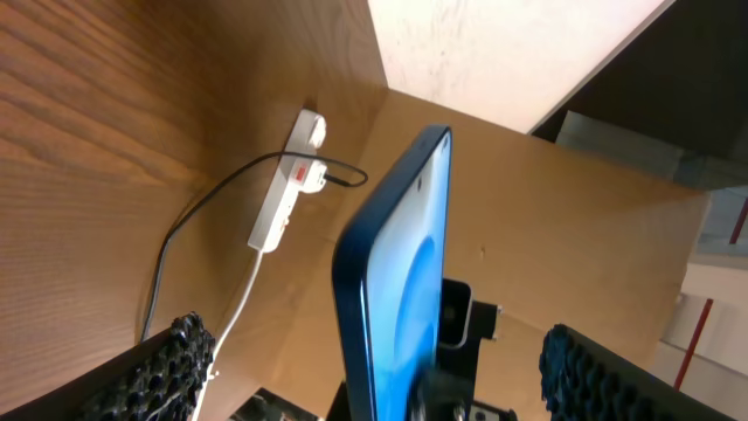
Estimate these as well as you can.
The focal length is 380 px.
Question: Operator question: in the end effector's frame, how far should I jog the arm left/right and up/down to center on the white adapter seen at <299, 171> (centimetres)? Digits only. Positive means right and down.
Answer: (-10.3, 10.3)

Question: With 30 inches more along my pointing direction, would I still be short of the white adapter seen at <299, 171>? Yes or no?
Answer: No

